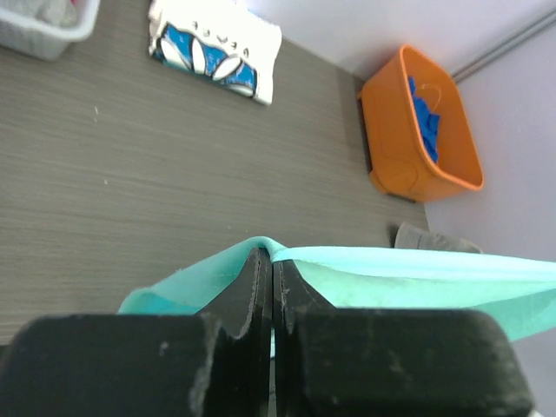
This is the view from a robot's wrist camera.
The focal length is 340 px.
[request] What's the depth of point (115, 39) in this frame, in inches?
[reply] 22.7 in
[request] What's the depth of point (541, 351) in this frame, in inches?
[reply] 28.9 in
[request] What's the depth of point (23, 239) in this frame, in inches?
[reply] 16.4 in
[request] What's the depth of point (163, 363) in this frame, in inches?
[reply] 1.2 in
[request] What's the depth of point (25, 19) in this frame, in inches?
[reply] 15.7 in
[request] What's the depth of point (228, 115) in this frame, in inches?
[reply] 26.4 in
